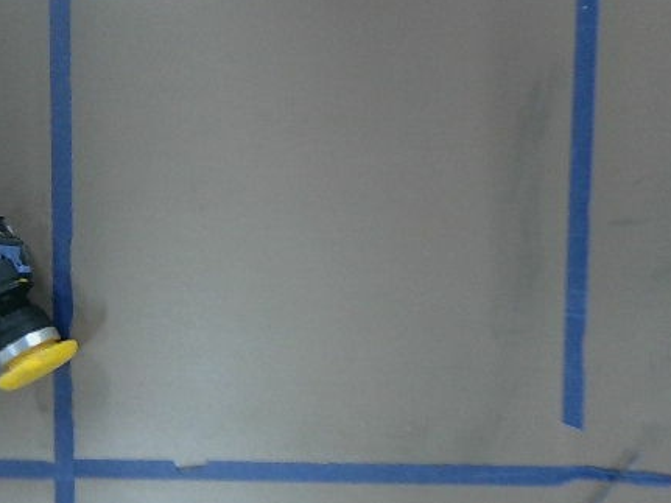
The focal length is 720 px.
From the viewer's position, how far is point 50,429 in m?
0.347

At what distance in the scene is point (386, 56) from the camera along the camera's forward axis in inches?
13.25

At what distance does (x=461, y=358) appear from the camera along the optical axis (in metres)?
0.339

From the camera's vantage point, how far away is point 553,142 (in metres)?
0.335

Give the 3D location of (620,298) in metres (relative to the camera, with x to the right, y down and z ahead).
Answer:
(0.132, 0.022, 0.336)

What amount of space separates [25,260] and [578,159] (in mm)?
260

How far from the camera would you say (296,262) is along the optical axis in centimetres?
34.1

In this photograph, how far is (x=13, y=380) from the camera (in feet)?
1.039

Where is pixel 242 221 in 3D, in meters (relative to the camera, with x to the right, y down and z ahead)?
(-0.044, -0.014, 0.341)

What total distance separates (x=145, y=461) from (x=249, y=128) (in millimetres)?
168

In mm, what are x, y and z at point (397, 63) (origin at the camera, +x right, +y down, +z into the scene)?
(29, -86, 337)

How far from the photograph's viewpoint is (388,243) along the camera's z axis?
1.112 ft

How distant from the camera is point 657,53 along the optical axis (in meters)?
0.333

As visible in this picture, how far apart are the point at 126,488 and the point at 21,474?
53mm

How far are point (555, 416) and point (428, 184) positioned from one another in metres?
0.124

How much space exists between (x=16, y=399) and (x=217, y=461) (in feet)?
0.337

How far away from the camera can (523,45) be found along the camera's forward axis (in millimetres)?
334

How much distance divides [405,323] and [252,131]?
0.376ft
